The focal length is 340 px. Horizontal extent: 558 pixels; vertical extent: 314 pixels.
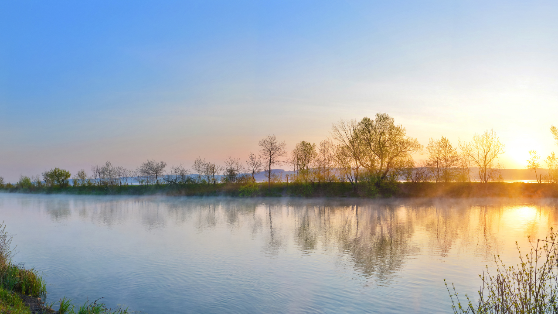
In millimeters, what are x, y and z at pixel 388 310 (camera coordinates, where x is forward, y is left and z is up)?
(8922, -2862, -4015)

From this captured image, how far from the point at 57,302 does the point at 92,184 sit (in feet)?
260

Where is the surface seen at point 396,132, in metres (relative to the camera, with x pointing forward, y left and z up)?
(50.88, -17.49, 3.62)

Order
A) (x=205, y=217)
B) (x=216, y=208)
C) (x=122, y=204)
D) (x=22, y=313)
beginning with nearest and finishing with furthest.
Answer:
(x=22, y=313)
(x=205, y=217)
(x=216, y=208)
(x=122, y=204)

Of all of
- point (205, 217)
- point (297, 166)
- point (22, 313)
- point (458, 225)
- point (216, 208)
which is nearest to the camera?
point (22, 313)

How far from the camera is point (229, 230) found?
22562 mm

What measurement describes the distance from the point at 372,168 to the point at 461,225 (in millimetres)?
26780

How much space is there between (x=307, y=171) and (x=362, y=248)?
4079 centimetres

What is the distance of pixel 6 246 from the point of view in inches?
568

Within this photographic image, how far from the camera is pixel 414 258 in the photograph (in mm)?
14219

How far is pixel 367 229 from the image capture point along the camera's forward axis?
73.7ft

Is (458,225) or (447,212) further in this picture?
(447,212)

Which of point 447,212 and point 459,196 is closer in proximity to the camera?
point 447,212

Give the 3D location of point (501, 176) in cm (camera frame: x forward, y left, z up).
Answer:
(5412, -3531, -315)

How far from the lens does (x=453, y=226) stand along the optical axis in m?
22.9

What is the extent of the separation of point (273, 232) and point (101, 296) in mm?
12401

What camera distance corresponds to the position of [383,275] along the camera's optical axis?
1192 cm

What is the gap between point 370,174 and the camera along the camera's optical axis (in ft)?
160

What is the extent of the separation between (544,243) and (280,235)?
13544 millimetres

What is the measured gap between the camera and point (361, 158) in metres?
51.4

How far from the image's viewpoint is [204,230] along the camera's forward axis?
885 inches

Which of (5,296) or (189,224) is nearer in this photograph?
(5,296)

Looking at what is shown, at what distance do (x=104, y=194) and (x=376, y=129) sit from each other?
57866 millimetres
